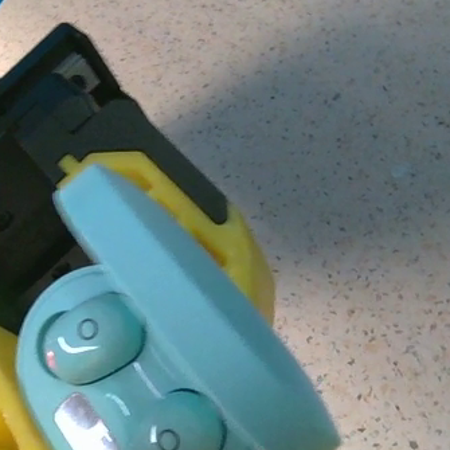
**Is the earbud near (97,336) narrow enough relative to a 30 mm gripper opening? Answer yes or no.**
Yes

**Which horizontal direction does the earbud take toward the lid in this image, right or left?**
right

